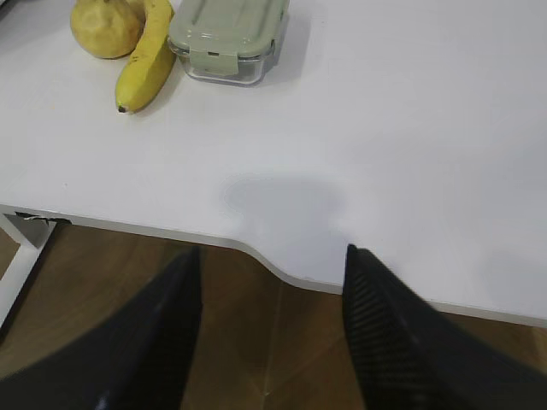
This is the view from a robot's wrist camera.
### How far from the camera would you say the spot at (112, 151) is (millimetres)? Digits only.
382

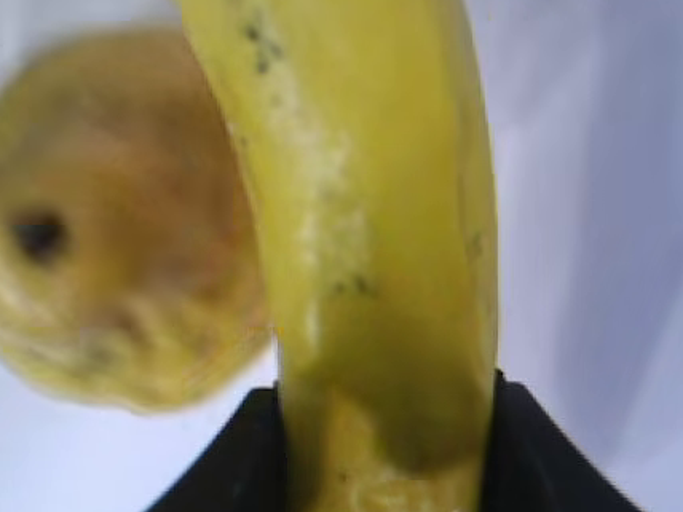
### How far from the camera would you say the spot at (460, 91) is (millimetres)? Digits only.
89

